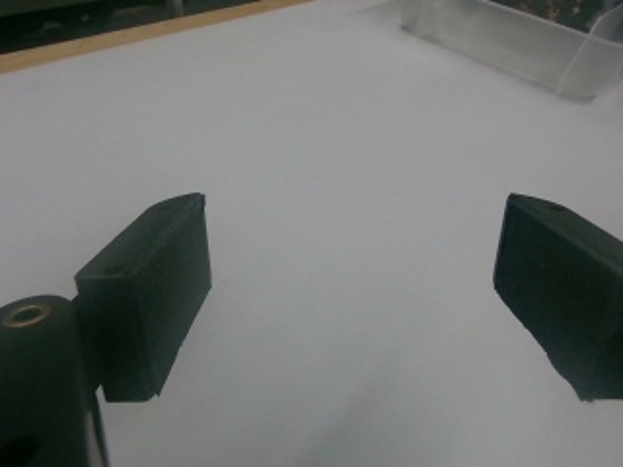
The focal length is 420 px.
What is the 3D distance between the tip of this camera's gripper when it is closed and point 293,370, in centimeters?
8.7

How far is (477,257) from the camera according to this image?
0.730 feet

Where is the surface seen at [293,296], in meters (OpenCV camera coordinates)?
(-0.008, 0.029, 0.195)

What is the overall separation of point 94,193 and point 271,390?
14.6cm

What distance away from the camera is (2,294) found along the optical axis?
0.182 m

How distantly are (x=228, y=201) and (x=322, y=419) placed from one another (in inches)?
5.01

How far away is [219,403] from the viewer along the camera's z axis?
0.158 meters

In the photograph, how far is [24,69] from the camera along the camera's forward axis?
0.316 m

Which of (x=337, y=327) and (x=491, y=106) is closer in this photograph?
(x=337, y=327)

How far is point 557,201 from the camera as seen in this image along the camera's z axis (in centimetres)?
26.5

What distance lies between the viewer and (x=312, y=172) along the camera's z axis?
0.858 ft

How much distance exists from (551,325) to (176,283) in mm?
77

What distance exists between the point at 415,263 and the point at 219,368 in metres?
0.109

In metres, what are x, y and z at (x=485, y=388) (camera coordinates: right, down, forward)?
(0.072, 0.064, 0.172)

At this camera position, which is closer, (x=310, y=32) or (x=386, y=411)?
(x=386, y=411)

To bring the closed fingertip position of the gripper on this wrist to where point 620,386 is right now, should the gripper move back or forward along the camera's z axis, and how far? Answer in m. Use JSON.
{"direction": "back", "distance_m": 0.033}

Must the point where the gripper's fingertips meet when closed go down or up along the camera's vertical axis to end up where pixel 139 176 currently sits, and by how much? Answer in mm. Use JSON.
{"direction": "up", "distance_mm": 28}

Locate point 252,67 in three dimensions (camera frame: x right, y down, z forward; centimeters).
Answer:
(-4.9, -13.8, 35.3)

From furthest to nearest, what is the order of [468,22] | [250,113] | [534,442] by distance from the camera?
[468,22] > [250,113] > [534,442]

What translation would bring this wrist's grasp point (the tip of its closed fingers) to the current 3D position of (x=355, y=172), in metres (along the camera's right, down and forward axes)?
(0.019, -0.034, 0.158)

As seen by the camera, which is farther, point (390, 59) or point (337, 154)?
point (390, 59)

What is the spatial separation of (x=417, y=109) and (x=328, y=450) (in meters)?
0.263

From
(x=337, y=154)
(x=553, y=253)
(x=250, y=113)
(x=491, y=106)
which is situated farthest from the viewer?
(x=491, y=106)

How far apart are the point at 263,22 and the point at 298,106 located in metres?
0.164

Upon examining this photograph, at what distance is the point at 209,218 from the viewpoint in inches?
8.87

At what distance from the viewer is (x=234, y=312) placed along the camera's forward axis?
0.186 m

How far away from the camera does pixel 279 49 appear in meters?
0.383
